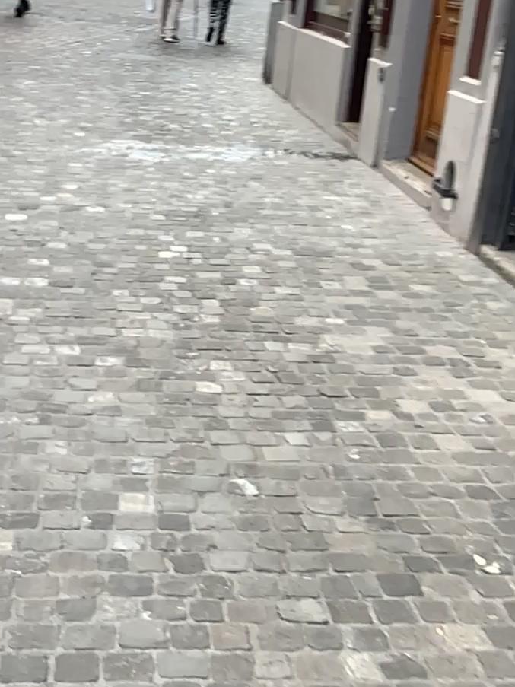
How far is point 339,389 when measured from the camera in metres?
3.94

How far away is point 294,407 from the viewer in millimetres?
3778

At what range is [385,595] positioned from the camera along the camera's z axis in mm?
2757

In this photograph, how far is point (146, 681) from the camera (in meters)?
2.36

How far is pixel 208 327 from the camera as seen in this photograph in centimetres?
442

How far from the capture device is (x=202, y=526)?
2991 mm

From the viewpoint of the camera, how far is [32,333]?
4.21 meters

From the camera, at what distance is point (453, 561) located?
294cm
